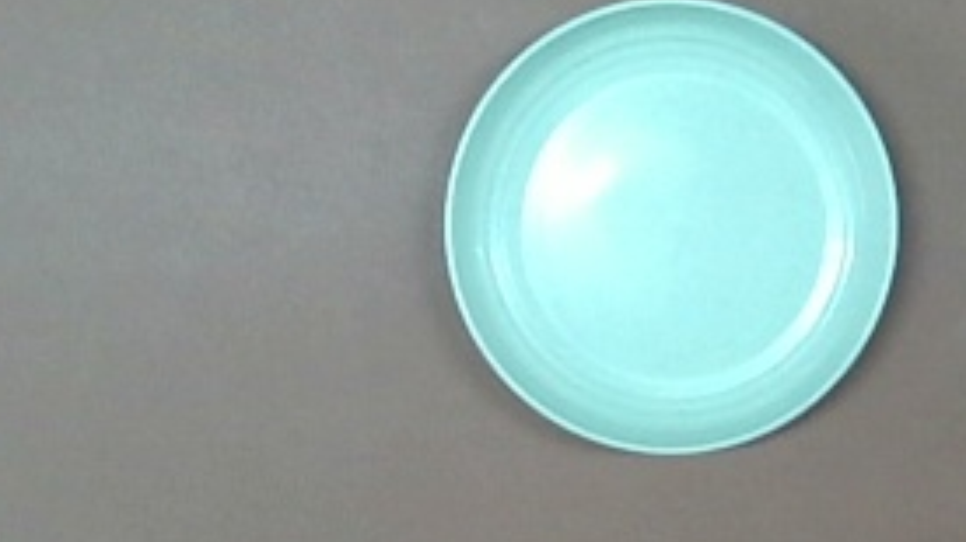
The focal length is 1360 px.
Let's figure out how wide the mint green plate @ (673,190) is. 19.9 cm
